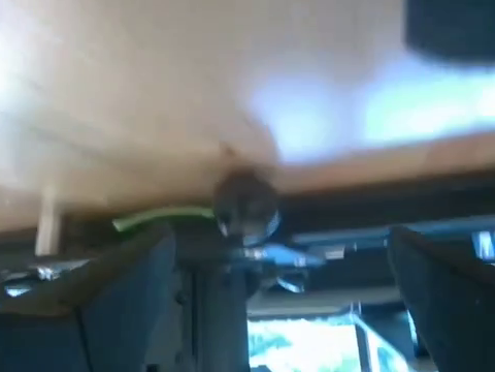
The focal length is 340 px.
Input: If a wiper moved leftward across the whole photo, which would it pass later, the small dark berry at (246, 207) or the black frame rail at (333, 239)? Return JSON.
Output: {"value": "the small dark berry"}
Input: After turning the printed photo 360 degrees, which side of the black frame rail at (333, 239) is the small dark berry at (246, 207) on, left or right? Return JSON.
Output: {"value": "left"}
